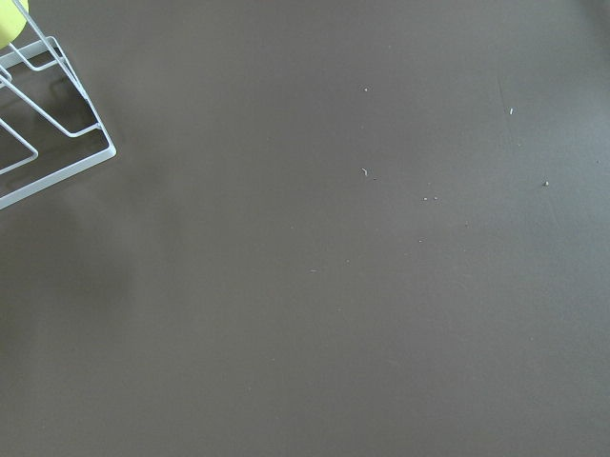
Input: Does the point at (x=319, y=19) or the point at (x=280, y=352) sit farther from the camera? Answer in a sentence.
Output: Comparing how far the point at (x=319, y=19) and the point at (x=280, y=352) are from the camera, the farther is the point at (x=319, y=19).
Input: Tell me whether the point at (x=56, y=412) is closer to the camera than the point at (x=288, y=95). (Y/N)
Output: Y
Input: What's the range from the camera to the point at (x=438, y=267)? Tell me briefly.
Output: The point at (x=438, y=267) lies at roughly 39.4cm from the camera.
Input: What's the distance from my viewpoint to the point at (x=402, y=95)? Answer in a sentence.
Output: The point at (x=402, y=95) has a depth from the camera of 43.7cm.
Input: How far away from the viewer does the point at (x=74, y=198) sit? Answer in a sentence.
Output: The camera sees the point at (x=74, y=198) at a depth of 38.3cm.
